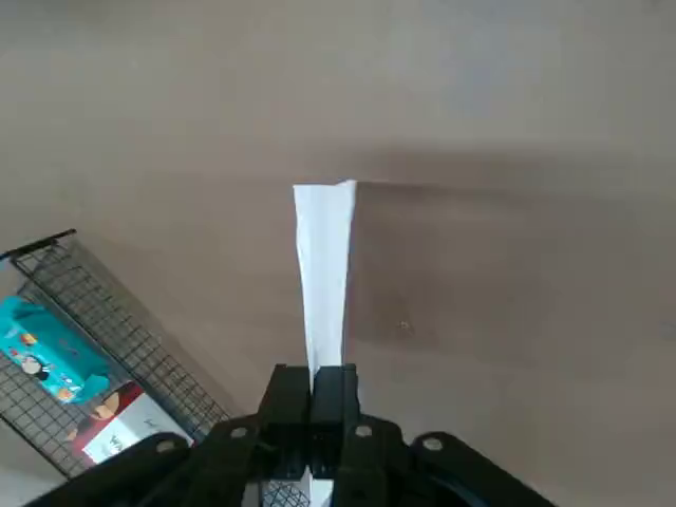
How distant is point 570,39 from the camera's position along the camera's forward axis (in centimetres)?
24.0

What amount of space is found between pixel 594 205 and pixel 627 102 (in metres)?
0.064

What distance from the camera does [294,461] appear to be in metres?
0.110

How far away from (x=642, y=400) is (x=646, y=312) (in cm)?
7.5

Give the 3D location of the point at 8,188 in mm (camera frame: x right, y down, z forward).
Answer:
(-314, -66, 383)

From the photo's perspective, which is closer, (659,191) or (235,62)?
(659,191)

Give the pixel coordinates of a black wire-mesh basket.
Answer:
(131, 334)

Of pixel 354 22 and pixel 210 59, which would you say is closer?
pixel 354 22

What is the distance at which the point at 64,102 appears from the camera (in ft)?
1.104

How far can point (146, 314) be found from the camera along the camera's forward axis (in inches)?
15.63

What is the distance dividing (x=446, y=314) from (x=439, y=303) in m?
0.010

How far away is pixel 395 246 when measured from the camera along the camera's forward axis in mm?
311

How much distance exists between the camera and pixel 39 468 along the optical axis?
0.532 metres

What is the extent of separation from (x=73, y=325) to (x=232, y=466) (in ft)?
1.370

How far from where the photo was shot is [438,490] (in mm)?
90

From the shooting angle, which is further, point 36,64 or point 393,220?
point 36,64

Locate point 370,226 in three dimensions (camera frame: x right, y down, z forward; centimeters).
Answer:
(2.2, -2.4, 31.0)

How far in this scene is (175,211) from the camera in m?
0.348
